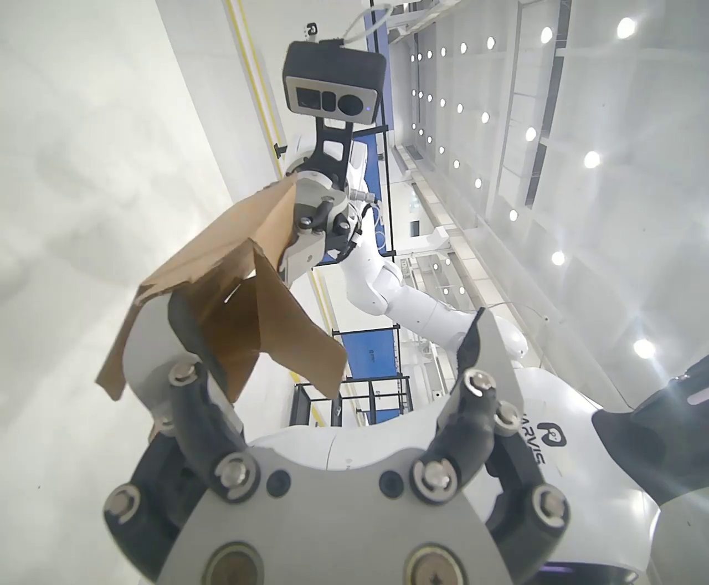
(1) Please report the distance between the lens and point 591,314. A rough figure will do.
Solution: Approx. 13 ft.
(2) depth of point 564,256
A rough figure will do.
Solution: Approx. 14 ft.
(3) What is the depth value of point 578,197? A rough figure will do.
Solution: Approx. 12 ft.
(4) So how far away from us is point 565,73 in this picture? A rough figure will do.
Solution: Approx. 11 ft.
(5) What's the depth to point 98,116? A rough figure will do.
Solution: Approx. 1 ft.
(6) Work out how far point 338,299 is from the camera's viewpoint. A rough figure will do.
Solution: Approx. 14 ft.
